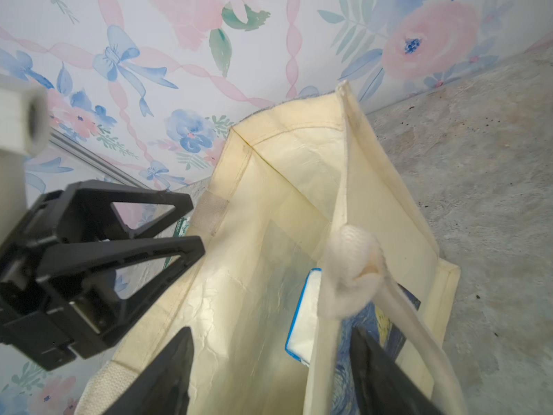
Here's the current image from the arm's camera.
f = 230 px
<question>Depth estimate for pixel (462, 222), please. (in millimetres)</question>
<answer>331</answer>
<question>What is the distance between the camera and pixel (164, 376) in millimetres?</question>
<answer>70</answer>
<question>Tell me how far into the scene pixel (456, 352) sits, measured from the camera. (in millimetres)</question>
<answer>278</answer>
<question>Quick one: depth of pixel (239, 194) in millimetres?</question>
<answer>266</answer>
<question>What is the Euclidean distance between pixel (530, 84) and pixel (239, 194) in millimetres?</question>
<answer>481</answer>
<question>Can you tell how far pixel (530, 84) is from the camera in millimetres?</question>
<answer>365</answer>
